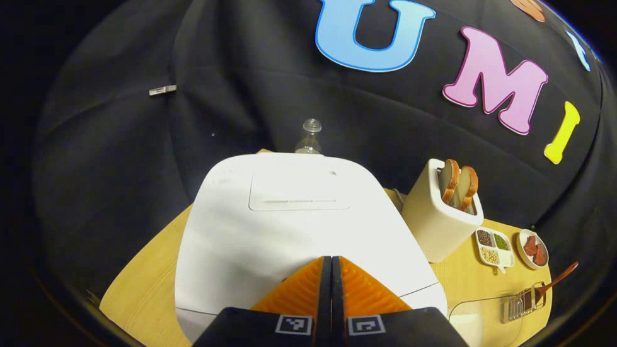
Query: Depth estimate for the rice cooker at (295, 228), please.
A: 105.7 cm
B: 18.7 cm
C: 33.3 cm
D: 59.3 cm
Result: B
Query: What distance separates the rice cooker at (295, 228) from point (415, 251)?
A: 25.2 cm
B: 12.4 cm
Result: B
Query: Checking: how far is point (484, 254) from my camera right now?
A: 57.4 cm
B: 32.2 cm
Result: B
